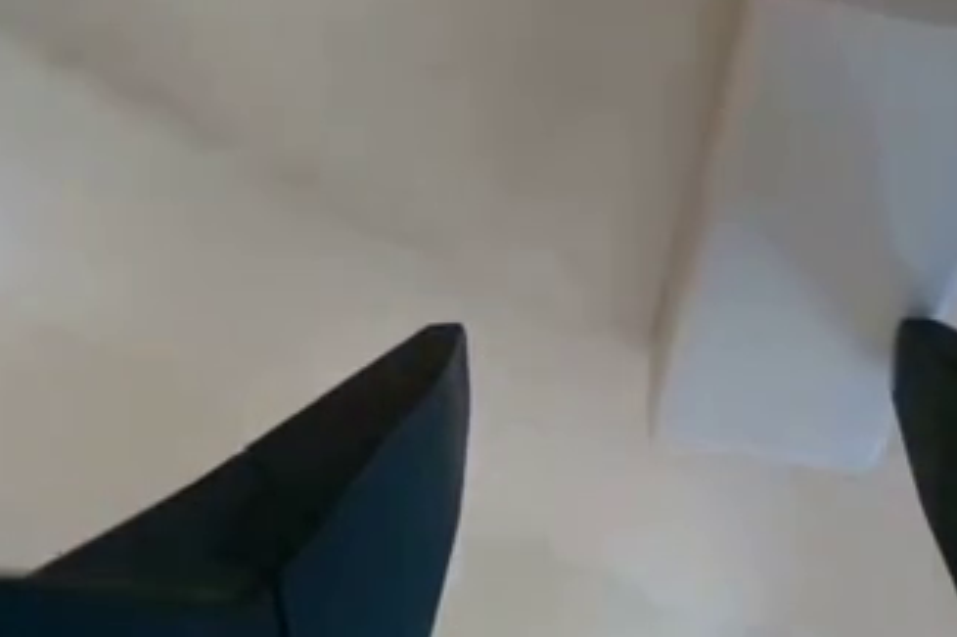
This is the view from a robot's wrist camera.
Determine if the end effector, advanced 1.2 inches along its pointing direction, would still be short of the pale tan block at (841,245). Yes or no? No
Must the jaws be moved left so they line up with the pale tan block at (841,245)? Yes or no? No
